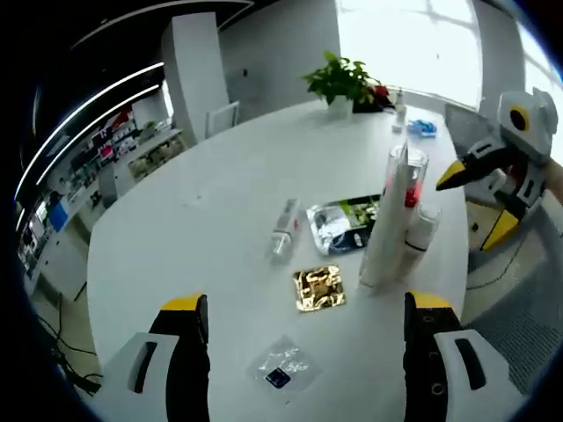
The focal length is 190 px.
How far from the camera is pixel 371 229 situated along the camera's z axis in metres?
0.293

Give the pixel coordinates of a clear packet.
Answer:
(281,367)

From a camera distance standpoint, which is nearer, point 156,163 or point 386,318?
point 386,318

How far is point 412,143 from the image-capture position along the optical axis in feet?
1.864

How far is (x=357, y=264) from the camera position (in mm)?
254

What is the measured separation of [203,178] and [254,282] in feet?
1.381

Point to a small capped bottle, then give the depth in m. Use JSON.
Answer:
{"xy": [419, 236], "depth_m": 0.157}

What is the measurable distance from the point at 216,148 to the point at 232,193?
1.460ft

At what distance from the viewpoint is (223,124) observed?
107.9cm

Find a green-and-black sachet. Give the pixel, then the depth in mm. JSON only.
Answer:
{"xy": [347, 221], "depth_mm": 311}

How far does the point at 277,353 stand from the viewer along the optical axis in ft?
0.567

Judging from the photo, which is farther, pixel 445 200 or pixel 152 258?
pixel 445 200

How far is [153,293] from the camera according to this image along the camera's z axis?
0.235 metres

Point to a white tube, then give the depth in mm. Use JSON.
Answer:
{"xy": [384, 230], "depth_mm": 126}

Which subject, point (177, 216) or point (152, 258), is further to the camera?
point (177, 216)

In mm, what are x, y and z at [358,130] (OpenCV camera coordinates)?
(244, -358, 694)

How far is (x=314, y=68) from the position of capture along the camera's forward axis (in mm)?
1792

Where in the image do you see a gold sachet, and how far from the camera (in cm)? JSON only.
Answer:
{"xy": [318, 287], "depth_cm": 23.3}

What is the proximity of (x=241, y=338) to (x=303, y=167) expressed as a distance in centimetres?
41.1

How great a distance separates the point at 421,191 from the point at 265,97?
277.0 centimetres

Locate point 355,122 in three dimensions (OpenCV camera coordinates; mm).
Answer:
(270, -454, 795)

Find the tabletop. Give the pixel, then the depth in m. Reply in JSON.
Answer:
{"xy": [202, 211], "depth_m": 0.390}

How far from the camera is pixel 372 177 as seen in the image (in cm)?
41.4
